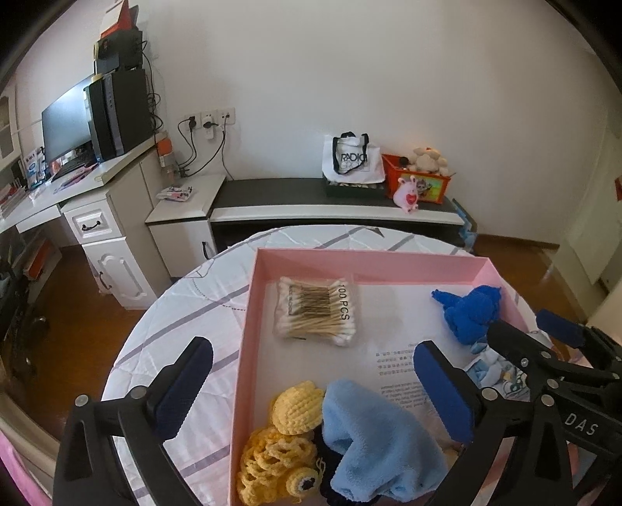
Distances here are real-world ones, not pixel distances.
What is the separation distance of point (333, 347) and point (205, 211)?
2.749 feet

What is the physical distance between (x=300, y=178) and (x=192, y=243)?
60.7cm

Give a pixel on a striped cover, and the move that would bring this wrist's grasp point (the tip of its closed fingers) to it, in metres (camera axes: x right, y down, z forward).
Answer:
[187, 311], offset (-0.145, 0.013, 0.126)

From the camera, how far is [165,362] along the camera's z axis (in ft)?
0.675

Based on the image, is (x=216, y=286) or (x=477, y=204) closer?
(x=216, y=286)

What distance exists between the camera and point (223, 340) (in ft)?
0.766

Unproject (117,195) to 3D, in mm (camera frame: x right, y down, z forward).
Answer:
(-686, -273, 623)

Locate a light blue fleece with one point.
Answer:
(369, 436)

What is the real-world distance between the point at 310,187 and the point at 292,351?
0.988 m

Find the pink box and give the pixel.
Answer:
[369, 257]

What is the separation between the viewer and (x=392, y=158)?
3.374 ft

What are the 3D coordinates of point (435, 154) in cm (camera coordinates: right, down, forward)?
(62.4, -58.1, 97.5)

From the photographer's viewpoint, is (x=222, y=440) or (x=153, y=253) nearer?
(x=222, y=440)

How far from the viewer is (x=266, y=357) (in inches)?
8.77

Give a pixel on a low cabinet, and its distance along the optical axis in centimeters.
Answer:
[311,195], 104.1 centimeters

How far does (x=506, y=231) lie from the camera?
1402 millimetres

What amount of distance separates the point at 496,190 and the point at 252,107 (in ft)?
4.918

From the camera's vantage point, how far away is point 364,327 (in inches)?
9.87

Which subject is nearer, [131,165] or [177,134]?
[131,165]

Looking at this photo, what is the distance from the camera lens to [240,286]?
0.288 meters

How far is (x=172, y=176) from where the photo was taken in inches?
37.10

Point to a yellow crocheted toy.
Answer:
(280,448)
